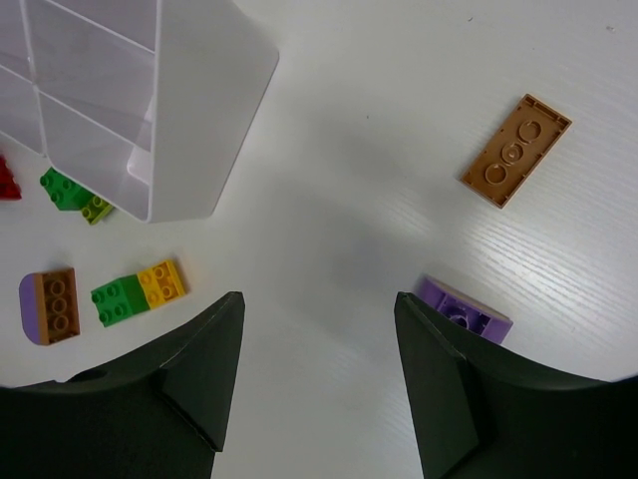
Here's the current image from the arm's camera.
Operator: In a selfie-style mirrored version of this photo, is the purple brick at (464, 312) on the left side? Return JSON.
Robot: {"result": "yes"}
Operator: From the camera's view, is it false that the purple brick at (464, 312) is to the left of the gripper? Return JSON.
Robot: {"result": "yes"}
